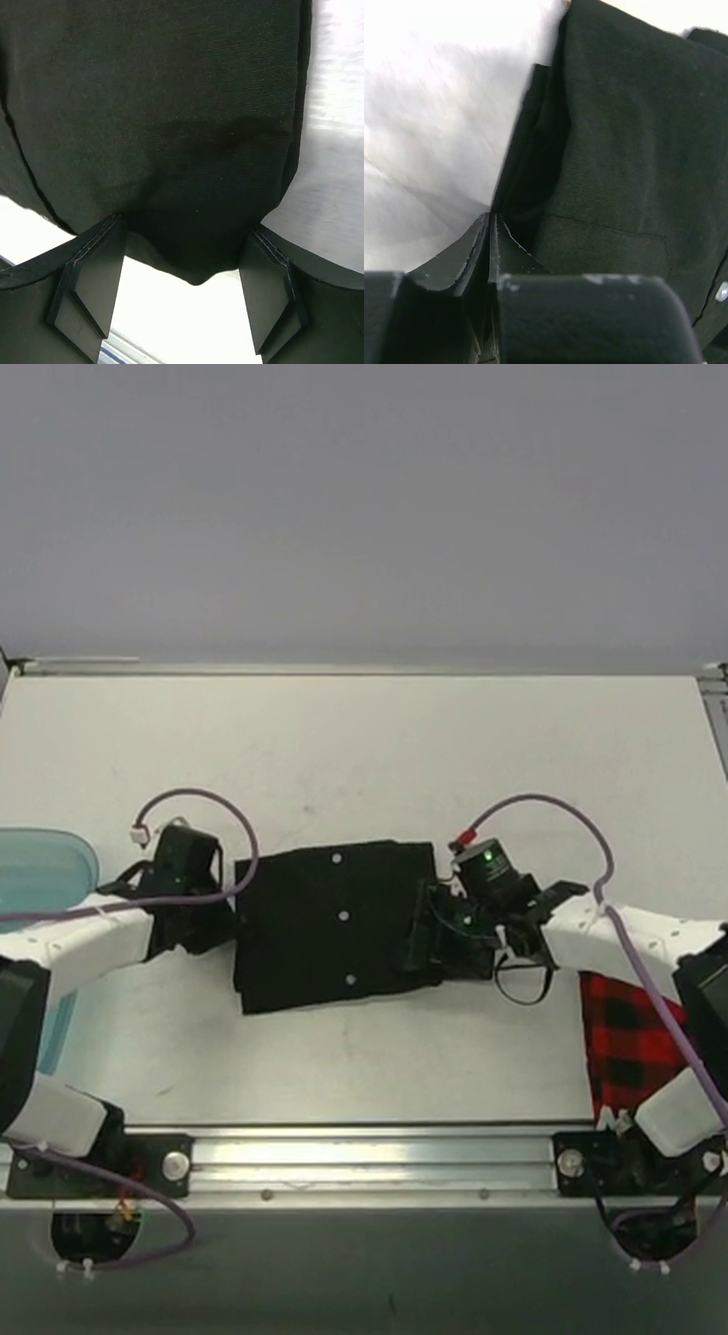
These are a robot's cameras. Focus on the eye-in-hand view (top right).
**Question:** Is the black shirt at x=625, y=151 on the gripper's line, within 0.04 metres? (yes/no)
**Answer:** no

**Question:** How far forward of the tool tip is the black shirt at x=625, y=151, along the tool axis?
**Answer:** 0.028 metres

